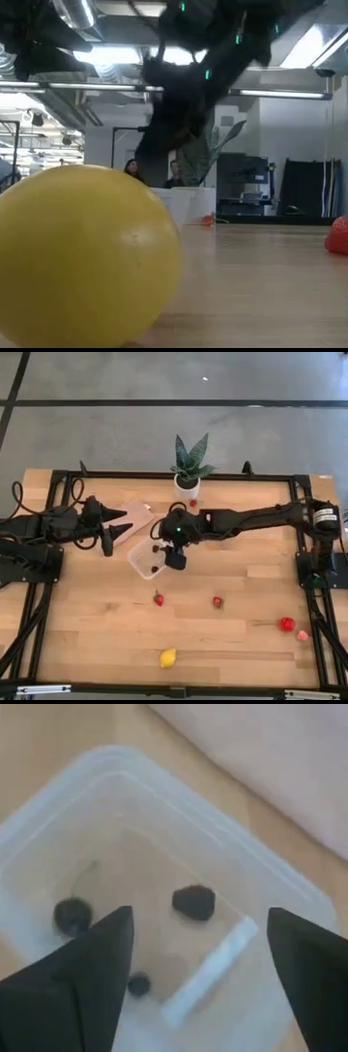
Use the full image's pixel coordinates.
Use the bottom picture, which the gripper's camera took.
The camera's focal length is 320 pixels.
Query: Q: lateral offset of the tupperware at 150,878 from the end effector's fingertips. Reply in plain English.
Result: Looks like 2.5 cm to the left.
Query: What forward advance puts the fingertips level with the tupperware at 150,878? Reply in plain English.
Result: 10.7 cm in the pointing direction.
